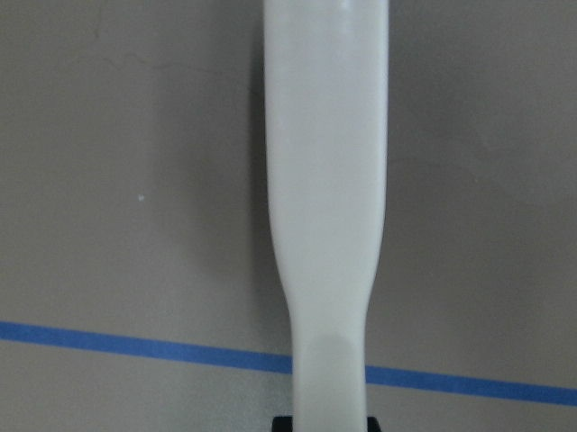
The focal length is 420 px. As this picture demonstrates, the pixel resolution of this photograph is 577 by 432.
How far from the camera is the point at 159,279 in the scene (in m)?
0.21

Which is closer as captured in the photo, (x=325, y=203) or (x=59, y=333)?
(x=325, y=203)

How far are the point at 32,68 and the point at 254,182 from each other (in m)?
0.12

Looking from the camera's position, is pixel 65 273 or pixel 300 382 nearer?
pixel 300 382

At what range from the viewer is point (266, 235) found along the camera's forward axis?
21.1cm

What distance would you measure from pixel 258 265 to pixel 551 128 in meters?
0.16

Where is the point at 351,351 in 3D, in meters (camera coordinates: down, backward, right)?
(0.044, -0.133, 0.020)

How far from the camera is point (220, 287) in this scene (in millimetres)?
215

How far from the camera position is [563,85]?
203 mm

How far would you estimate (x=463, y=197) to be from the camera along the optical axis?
0.691 ft

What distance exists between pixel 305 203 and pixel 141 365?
0.15 metres

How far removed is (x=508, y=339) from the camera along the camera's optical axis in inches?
8.79

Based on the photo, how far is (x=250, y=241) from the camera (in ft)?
0.69

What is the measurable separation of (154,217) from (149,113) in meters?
0.05

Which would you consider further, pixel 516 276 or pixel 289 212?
pixel 516 276

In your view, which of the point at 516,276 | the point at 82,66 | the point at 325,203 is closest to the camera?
the point at 325,203

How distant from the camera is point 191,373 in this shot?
0.727 ft

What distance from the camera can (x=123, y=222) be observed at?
0.686 feet

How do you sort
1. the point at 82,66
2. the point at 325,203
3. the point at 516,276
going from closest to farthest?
the point at 325,203, the point at 82,66, the point at 516,276

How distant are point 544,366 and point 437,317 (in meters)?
0.07

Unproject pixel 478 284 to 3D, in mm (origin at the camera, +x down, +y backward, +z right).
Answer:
(37, -218, 99)

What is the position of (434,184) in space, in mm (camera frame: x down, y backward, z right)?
(-15, -209, 72)

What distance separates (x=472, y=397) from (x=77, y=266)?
0.22 meters
